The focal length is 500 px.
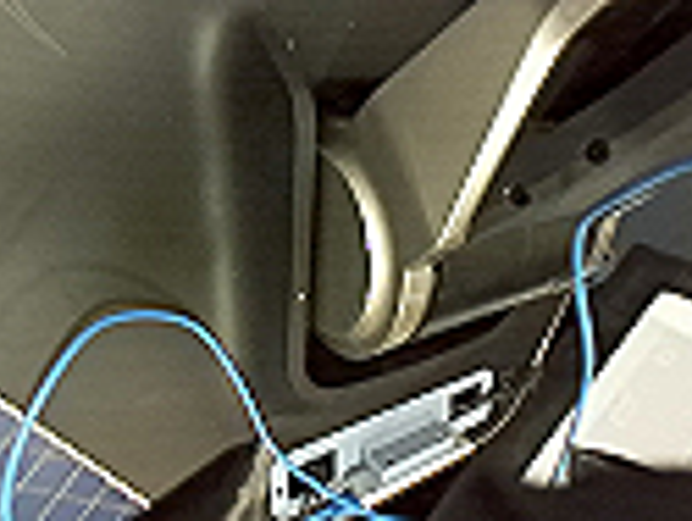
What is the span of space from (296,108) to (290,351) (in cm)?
13.0

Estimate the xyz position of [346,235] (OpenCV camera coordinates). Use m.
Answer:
(0.000, -0.012, 0.238)

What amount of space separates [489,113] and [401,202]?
5.1cm

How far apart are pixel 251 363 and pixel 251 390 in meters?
0.021

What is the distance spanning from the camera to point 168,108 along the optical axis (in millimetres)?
232

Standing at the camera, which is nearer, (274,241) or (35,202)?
(35,202)

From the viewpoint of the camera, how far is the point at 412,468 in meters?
0.367

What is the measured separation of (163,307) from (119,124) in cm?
9.3

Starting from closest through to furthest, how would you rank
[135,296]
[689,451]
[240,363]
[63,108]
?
[63,108]
[135,296]
[240,363]
[689,451]

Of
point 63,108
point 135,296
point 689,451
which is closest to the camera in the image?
point 63,108

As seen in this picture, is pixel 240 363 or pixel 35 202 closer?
pixel 35 202

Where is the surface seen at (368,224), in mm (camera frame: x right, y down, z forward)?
(10, -16, 224)

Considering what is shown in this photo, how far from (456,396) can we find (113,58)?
35.4cm

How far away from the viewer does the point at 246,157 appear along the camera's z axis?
0.245 meters

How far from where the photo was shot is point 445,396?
0.415m

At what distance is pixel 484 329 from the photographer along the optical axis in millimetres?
387

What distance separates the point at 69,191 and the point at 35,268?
38 millimetres

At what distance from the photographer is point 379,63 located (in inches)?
12.92

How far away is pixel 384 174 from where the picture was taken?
0.225 meters

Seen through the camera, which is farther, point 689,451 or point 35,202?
point 689,451

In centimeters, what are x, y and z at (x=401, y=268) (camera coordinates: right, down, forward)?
(2.5, 0.4, 22.6)

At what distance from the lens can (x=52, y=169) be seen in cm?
21.1

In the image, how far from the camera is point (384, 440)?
1.252 feet
